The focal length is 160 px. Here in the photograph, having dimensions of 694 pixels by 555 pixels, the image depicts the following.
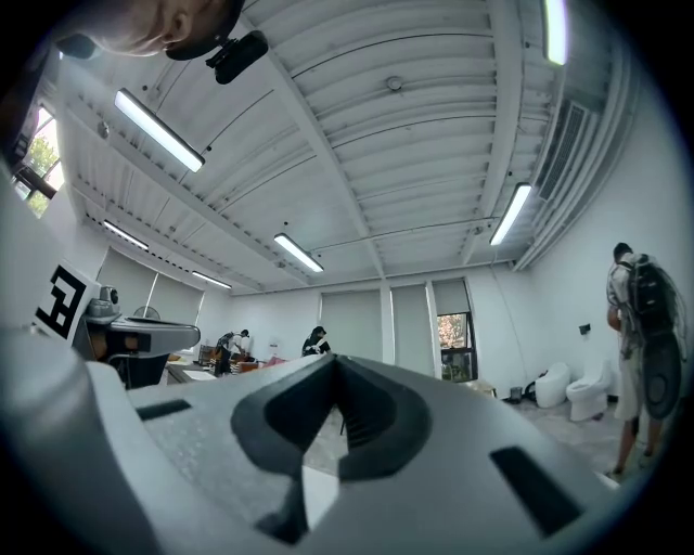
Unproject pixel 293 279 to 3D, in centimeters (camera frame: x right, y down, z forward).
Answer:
(-122.3, 2.2, 422.5)

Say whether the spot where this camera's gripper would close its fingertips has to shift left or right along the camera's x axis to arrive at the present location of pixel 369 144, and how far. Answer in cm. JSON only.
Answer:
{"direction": "right", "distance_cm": 27.5}

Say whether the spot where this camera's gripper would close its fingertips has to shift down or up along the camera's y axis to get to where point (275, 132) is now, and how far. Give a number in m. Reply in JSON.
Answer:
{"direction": "up", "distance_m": 1.345}

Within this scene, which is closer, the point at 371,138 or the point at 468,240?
the point at 371,138

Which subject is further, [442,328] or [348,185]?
[442,328]

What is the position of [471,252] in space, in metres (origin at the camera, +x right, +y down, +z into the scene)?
(2.197, -0.440, 2.289)

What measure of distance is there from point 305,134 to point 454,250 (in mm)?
2946

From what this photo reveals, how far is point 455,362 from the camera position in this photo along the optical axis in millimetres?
2536

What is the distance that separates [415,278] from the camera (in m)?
3.291

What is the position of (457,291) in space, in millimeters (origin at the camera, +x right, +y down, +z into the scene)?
(2407, 262, 2933)

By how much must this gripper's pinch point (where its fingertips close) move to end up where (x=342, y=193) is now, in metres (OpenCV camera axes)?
(0.032, -0.927, 1.466)

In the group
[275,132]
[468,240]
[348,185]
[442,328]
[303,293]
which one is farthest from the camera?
[303,293]

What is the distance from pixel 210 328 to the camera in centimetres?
462.7

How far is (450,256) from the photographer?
110.78 inches

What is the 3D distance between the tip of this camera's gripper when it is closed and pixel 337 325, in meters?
3.755

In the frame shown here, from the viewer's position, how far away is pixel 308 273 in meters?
3.832

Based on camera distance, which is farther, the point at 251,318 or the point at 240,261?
the point at 251,318

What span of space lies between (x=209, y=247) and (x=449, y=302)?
16.498 ft

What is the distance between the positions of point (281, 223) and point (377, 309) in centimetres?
255.0

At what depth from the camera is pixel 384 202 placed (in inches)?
73.05

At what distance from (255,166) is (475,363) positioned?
4448 millimetres

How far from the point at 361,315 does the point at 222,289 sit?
5.031 meters

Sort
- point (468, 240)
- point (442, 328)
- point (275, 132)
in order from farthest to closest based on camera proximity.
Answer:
point (442, 328)
point (468, 240)
point (275, 132)

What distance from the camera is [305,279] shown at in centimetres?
384.9

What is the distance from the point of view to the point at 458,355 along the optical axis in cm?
257.1

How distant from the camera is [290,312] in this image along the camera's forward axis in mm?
4139

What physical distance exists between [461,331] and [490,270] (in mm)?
1375
